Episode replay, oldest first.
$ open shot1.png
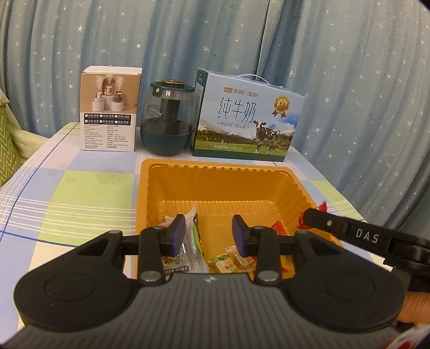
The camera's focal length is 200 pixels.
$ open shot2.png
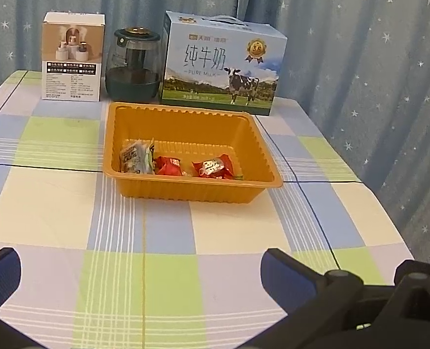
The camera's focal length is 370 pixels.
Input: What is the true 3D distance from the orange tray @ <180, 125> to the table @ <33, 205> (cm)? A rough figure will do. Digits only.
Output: 32
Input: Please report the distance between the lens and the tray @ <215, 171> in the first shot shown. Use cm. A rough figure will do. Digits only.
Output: 33
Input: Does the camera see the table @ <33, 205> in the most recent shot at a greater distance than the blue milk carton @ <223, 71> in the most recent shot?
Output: Nope
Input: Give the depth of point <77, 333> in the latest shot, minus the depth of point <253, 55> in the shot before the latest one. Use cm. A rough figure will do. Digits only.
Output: -19
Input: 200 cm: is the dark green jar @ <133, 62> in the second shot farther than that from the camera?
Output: Nope
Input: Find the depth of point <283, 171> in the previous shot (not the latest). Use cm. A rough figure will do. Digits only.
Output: 37
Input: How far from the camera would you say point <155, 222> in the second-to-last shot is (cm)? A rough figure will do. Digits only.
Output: 26
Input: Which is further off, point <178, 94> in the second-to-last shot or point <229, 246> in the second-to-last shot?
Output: point <178, 94> in the second-to-last shot
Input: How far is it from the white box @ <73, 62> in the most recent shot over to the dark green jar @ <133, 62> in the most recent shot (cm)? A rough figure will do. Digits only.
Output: 13
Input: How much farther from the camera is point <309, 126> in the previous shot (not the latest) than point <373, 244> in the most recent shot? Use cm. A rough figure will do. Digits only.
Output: 12
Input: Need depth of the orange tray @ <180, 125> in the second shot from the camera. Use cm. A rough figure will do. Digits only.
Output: 70
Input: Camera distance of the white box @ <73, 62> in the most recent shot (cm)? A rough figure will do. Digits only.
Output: 73
